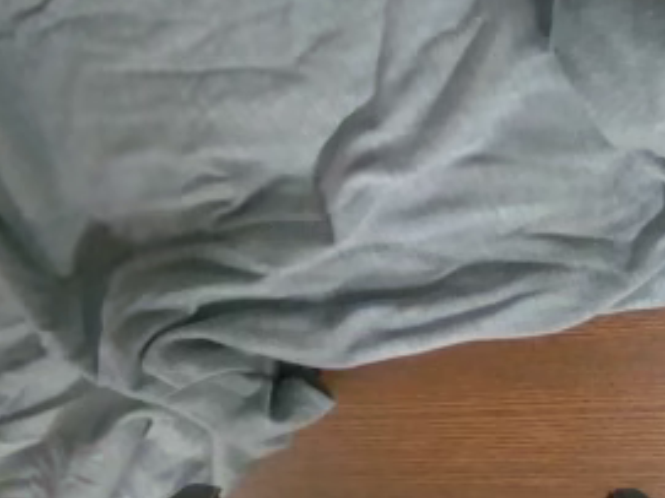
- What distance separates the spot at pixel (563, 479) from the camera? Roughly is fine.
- 30 cm.
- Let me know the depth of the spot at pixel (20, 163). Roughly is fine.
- 31 cm.
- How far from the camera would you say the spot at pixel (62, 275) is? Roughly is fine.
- 32 cm.
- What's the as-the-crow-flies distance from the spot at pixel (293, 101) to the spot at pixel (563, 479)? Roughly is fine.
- 17 cm.
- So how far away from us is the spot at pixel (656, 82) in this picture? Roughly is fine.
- 23 cm.
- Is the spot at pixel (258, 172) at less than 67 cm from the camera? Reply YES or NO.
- YES.
